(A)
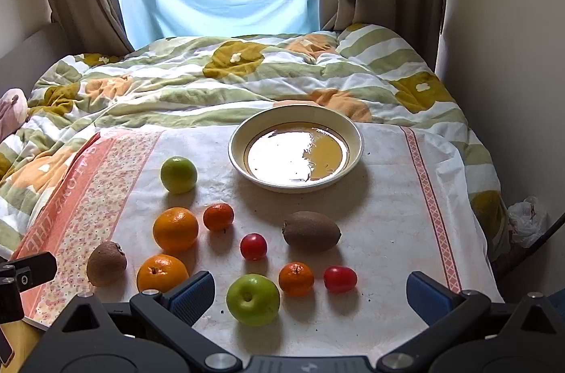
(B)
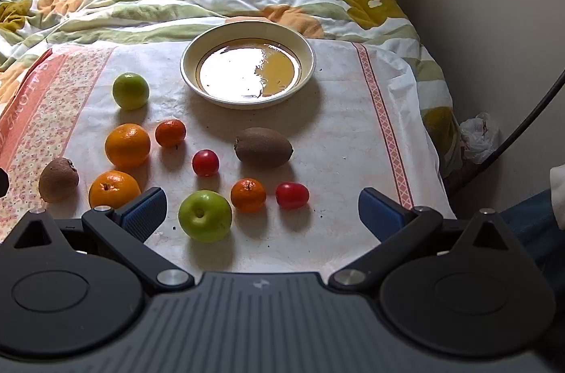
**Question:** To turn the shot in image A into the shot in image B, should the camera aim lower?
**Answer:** yes

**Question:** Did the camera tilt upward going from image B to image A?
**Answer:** yes

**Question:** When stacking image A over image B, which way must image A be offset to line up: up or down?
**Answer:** up

